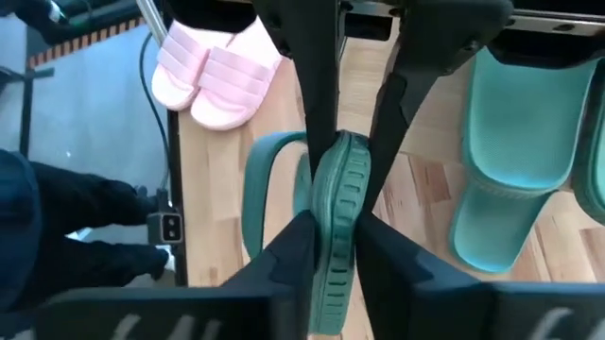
what depth is the surface at (379,281) at
A. 7.7 cm
B. 4.8 cm
C. 12.5 cm
A
depth from camera for the surface at (590,212)
A. 10.5 cm
B. 24.0 cm
C. 15.9 cm
D. 36.2 cm
B
depth of the surface at (72,112)
A. 789.8 cm
B. 174.3 cm
C. 1681.3 cm
D. 371.0 cm
B
How far into the scene is the surface at (325,235), counting from the camera?
A. 6.3 cm
B. 2.5 cm
C. 4.0 cm
D. 9.9 cm
D
Looking at this photo, what's the depth of the surface at (521,149)?
A. 24.7 cm
B. 12.4 cm
A
Determine whether the surface at (229,72) is positioned at a distance of less than 24 cm from the camera.
A. No
B. Yes
A
Does the surface at (48,178) lie beyond 50 cm of the camera?
A. Yes
B. No
A
Give me the direct distance from the surface at (521,149) to the surface at (379,281).
A. 16.5 cm
B. 11.6 cm
C. 33.2 cm
D. 23.4 cm
D
